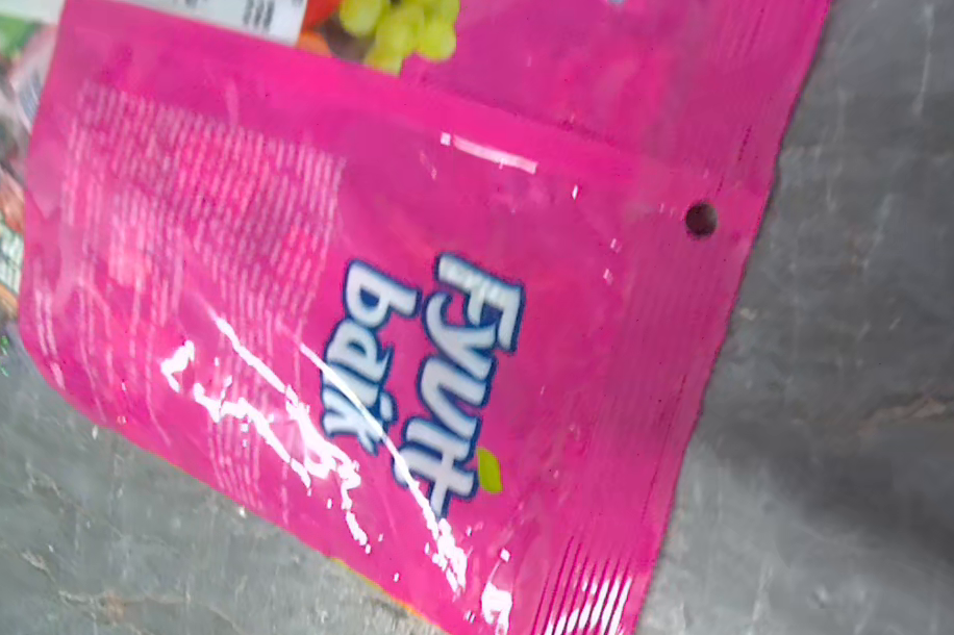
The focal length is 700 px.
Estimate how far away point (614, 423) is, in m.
0.17
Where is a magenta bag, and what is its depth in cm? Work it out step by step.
Pixel: (386, 294)
Edge pixels: (60, 21), (754, 237)
Size in the image = sqrt((754 - 60)**2 + (237 - 21)**2) = 727 px
Real size ~ 18.6 cm
Depth = focal length * real size / size in the image = 700 * 18.6 / 727 = 17.9 cm
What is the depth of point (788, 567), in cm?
15.8
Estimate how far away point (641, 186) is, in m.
0.16
